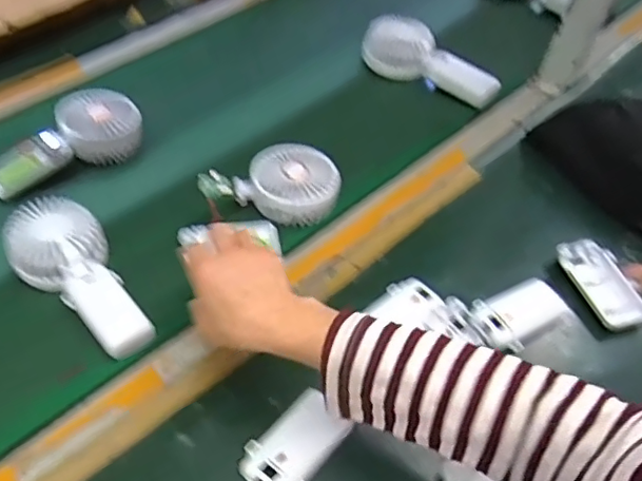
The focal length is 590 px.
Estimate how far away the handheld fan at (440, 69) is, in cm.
76.9
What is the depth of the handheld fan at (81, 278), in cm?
53.4
